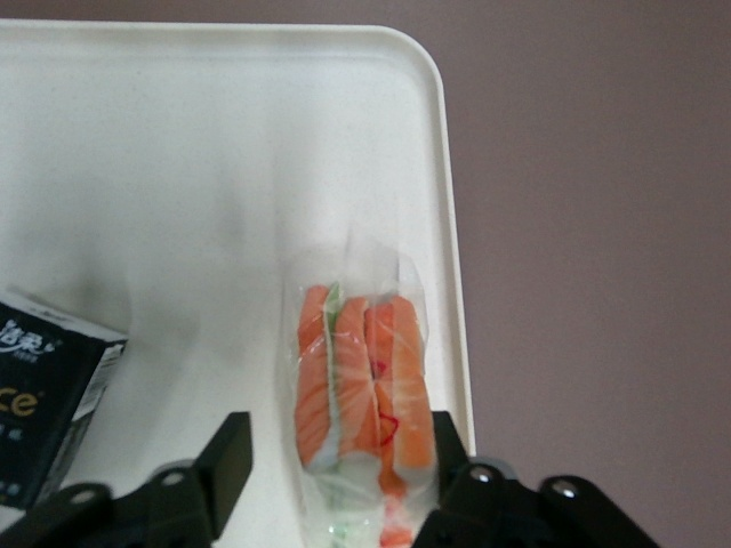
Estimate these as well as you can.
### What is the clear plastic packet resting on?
It is resting on the pale tray.

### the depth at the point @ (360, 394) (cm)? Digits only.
15.1

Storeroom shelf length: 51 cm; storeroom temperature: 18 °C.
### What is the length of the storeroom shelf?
The storeroom shelf is 51 cm long.

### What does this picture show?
A black two-fingered gripper is over a pale tray that holds a clear plastic packet with orange and white contents and a dark box with printed lettering.

